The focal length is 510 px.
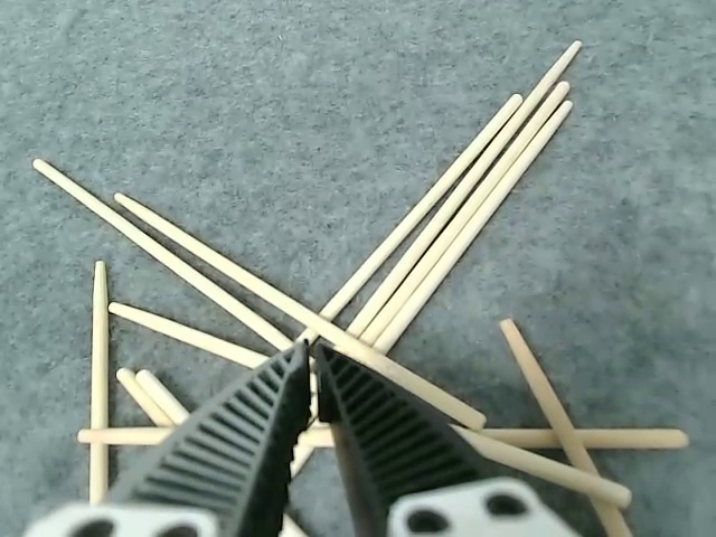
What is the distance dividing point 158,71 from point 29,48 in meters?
0.08

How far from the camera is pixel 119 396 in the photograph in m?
0.17

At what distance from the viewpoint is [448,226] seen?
0.595 feet

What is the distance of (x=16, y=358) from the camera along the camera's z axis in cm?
18.3

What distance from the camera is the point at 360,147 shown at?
8.12 inches

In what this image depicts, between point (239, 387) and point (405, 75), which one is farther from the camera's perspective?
point (405, 75)

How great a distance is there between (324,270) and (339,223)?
0.066 feet

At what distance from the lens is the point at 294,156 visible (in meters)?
0.21

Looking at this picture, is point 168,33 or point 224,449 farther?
point 168,33

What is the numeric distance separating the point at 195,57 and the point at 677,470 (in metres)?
0.25

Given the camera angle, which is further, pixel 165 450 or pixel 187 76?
pixel 187 76

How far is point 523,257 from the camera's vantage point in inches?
7.00

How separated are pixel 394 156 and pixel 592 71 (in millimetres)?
90

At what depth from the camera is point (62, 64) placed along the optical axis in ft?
0.83

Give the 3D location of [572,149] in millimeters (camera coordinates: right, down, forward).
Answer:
(85, -43, 194)

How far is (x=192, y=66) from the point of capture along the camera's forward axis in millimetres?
240

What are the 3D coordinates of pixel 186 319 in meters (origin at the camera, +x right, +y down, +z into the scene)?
(-0.057, 0.020, 0.180)

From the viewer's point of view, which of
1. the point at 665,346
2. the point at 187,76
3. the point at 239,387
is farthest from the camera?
the point at 187,76

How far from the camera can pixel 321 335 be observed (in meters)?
0.17

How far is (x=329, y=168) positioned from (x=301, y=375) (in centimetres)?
10.7

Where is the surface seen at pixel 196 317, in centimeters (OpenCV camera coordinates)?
(-5.3, 1.9, 18.0)

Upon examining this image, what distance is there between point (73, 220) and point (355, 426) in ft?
0.54

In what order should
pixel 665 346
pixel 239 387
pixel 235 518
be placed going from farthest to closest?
1. pixel 665 346
2. pixel 239 387
3. pixel 235 518
